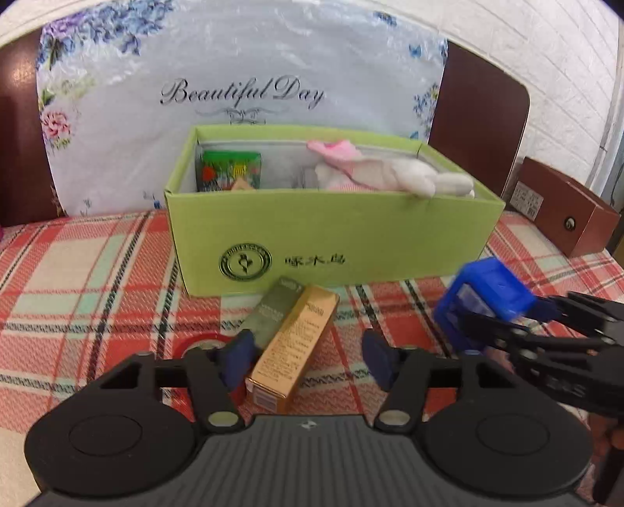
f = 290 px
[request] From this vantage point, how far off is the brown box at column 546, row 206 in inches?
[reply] approximately 14.7 inches
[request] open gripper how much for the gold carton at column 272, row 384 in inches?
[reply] approximately 0.9 inches
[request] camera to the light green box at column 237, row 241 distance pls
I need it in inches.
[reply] approximately 7.0 inches
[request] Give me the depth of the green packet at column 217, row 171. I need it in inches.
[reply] approximately 10.9 inches
